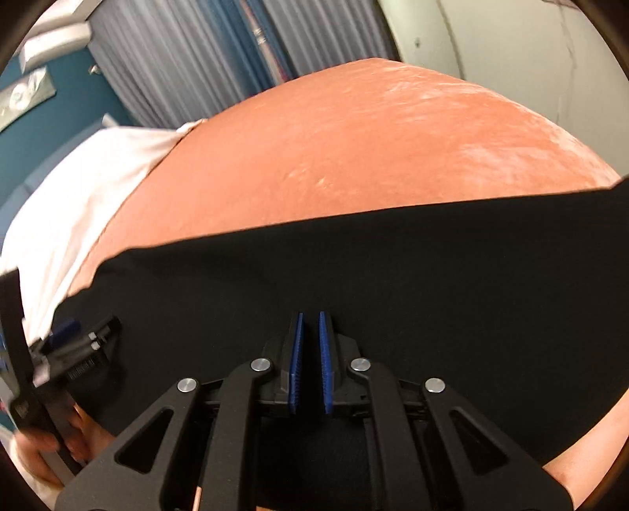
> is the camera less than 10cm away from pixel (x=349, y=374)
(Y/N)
Y
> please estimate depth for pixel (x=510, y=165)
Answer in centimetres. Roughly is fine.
16cm
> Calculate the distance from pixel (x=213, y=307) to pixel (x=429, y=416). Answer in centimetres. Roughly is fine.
14cm
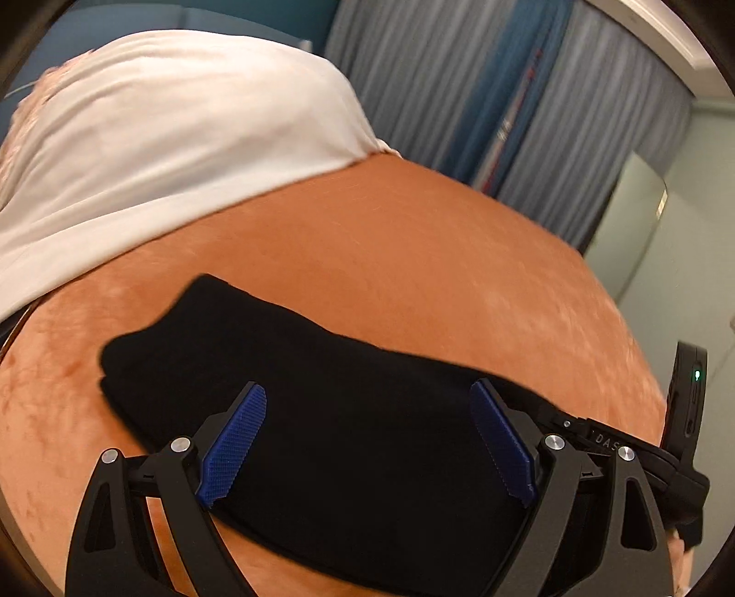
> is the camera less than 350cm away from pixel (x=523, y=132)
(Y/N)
Y
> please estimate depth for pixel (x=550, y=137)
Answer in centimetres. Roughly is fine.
140cm
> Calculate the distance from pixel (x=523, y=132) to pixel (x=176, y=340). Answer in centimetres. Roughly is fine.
214cm
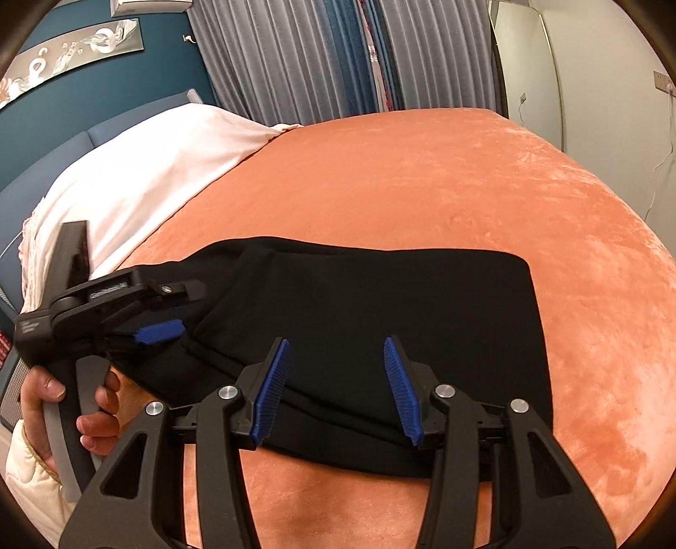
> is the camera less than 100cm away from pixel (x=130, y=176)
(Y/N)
Y
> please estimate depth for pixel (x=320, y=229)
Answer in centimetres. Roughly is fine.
36cm
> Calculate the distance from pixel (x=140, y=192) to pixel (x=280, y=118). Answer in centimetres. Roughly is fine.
174cm
